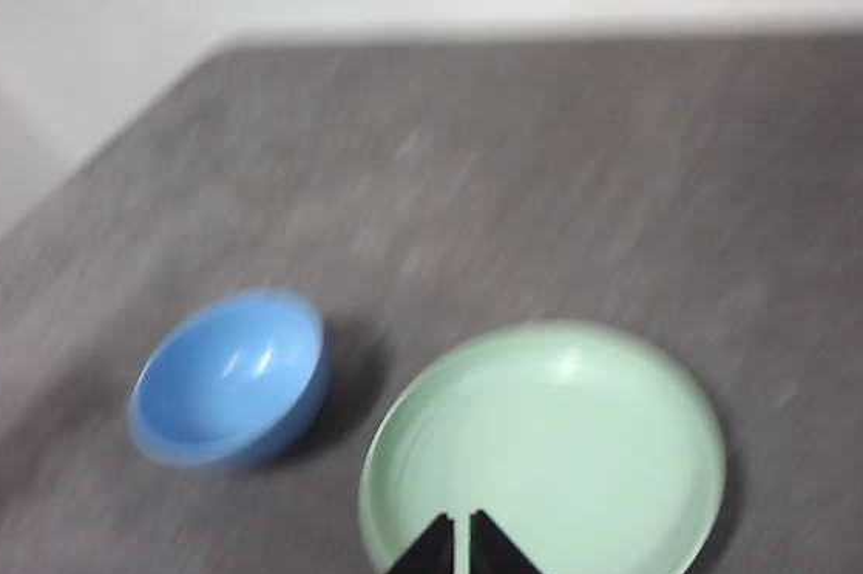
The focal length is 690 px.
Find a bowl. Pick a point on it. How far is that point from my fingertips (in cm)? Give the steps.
Where the fingertips would meet: pixel (464, 535), depth ~ 12.3 cm
Bowl: pixel (230, 380), depth ~ 51.4 cm
Ahead = object depth - fingertip depth = 51.4 - 12.3 = 39.1 cm
Right of the fingertips ~ -16.9 cm
Down from the fingertips ~ -2.1 cm
Distance = sqrt(ahead**2 + right**2 + down**2) = sqrt(39.1**2 + (-16.9)**2 + (-2.1)**2) = 42.6 cm
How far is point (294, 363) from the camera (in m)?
0.504
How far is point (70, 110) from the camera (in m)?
1.065
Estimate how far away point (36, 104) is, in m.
1.067
